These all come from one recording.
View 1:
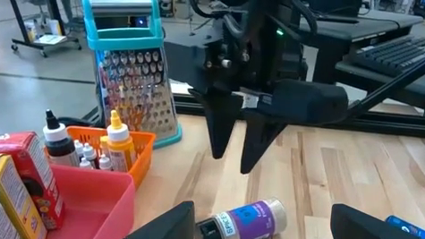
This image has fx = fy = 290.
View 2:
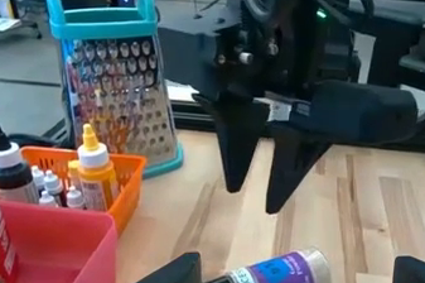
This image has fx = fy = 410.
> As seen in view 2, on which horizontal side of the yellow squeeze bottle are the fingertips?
right
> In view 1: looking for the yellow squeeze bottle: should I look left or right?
left
